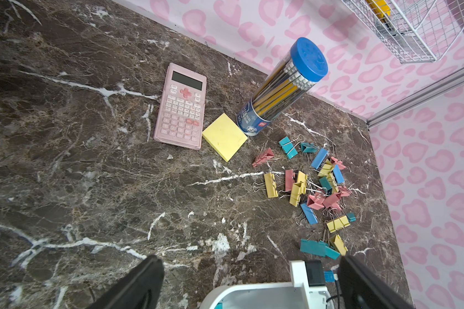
How far must you still advance to be level with the blue-lidded pencil tube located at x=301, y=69? 0.242 m
How far must you still advance to be level with the pink calculator? 0.295 m
How far must you still advance to be level with the yellow clip located at x=268, y=176? 0.294 m
Which way should I jog the tool to line it up with the blue-lidded pencil tube, left or right? right
Would the gripper have to move left or right to meet the pink calculator? left
